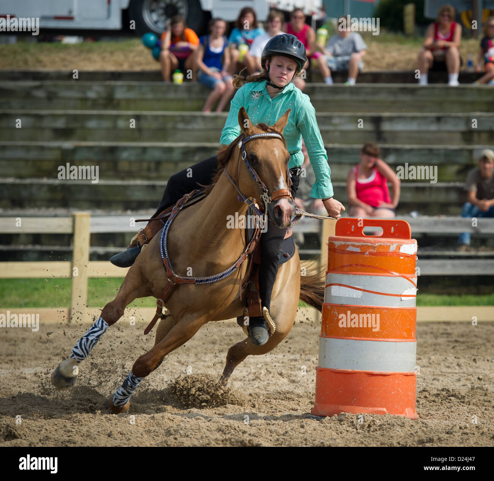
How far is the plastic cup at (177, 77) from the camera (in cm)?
1317.2
